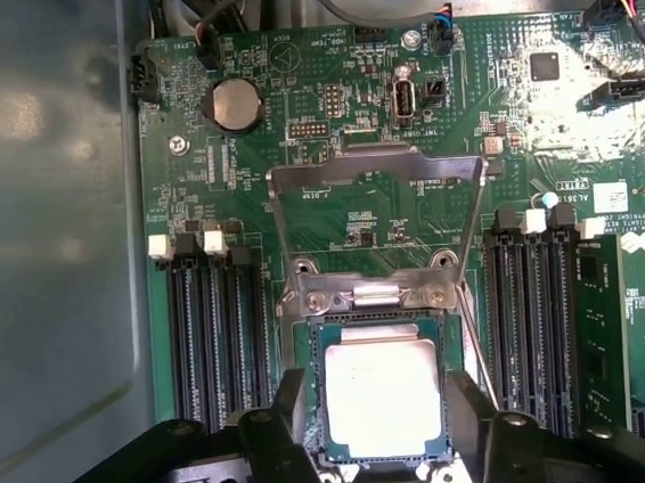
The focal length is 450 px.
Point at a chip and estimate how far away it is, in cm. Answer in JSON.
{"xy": [544, 62], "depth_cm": 17.6}
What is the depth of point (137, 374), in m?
0.17
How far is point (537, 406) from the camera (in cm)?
17.2
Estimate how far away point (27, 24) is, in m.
0.12
